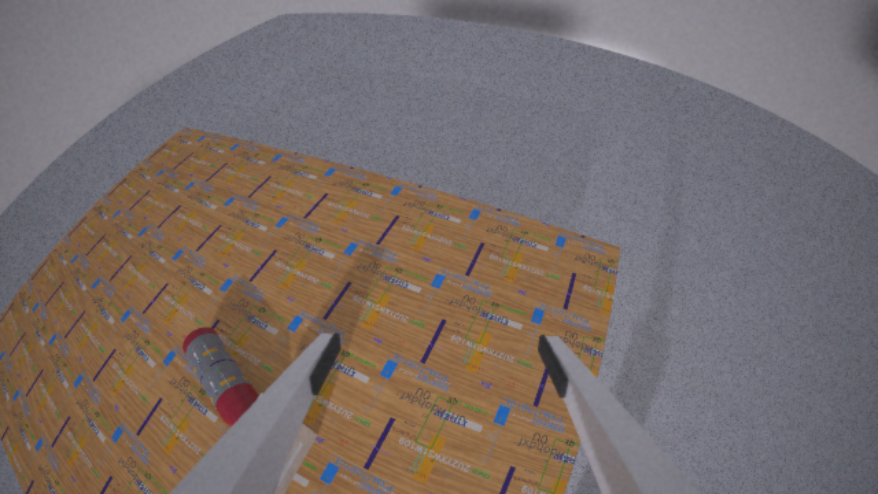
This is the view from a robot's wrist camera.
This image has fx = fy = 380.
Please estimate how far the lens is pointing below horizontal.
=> 49°.
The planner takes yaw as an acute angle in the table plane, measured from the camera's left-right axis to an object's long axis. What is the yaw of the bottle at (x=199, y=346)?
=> 42°.
